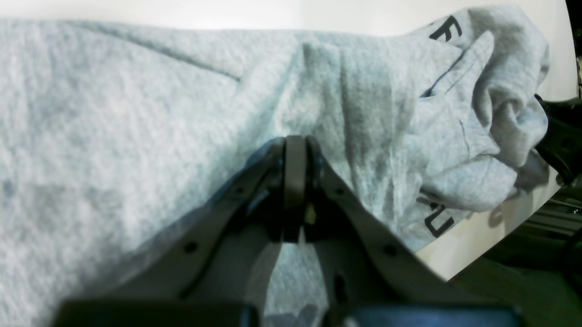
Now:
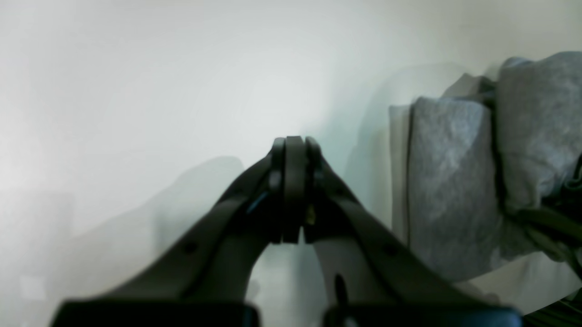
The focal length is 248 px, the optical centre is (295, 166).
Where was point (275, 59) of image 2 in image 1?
out of view
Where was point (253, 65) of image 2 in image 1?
out of view
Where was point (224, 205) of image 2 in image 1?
on the gripper
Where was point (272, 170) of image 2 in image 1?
on the gripper
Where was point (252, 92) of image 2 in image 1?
out of view
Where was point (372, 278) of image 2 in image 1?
on the gripper
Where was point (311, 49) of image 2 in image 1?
out of view
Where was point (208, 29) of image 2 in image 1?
out of view
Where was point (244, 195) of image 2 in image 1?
on the gripper
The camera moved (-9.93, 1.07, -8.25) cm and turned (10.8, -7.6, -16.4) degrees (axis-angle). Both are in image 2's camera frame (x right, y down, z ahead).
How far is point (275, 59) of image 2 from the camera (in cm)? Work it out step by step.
Match in image 1: out of view, so can't triangulate
Depth: about 19.1 cm
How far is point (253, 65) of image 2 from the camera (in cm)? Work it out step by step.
Match in image 1: out of view, so can't triangulate
Depth: about 18.7 cm
